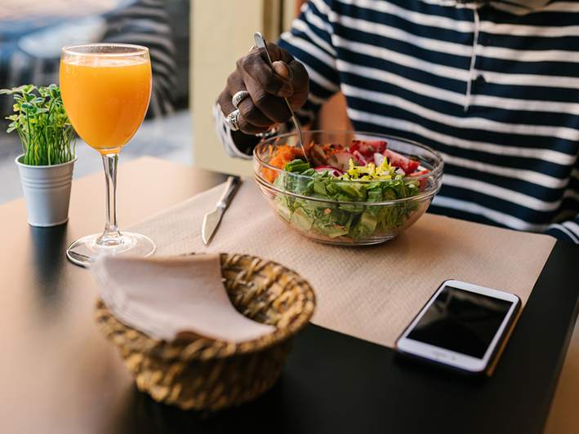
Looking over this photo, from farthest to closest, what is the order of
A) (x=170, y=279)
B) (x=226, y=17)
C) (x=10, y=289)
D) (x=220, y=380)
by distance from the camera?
(x=226, y=17) → (x=10, y=289) → (x=170, y=279) → (x=220, y=380)

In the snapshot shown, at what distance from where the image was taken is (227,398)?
0.54 meters

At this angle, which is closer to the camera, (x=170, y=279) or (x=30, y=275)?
(x=170, y=279)

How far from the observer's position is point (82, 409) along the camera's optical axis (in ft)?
1.85

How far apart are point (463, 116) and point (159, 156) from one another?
1.20 metres

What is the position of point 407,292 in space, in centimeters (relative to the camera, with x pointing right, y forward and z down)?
(15, 79, 10)

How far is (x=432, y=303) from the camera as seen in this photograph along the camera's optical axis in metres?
0.74

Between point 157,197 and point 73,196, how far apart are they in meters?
0.14

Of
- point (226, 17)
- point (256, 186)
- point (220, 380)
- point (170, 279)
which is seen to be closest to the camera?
point (220, 380)

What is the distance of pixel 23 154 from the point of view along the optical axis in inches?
36.9

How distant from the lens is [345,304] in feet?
2.47

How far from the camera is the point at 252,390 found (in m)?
0.55

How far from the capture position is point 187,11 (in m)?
2.23

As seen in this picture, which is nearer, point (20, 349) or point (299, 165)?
point (20, 349)

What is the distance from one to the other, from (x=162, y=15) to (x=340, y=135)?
3.81 feet

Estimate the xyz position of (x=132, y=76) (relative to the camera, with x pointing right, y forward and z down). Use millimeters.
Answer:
(-215, 865, -194)

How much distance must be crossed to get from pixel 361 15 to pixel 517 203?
59 centimetres

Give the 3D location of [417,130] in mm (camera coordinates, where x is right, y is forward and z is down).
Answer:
(312, 1519, -210)

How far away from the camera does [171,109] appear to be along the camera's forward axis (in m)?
2.25

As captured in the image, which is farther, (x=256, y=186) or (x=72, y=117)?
(x=256, y=186)

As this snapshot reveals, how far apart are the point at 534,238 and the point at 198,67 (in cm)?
157

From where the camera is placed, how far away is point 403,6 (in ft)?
4.92

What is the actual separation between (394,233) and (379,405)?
0.37 meters
